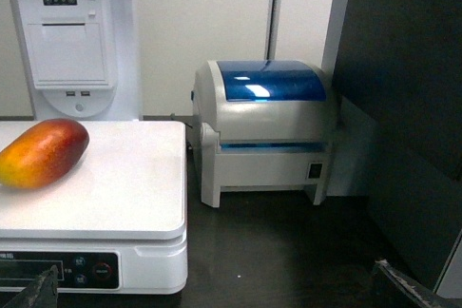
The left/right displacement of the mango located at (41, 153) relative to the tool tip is 14.6cm to the left.
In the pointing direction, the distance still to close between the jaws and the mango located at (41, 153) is 27.3cm.
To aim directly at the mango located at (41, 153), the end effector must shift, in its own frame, down.
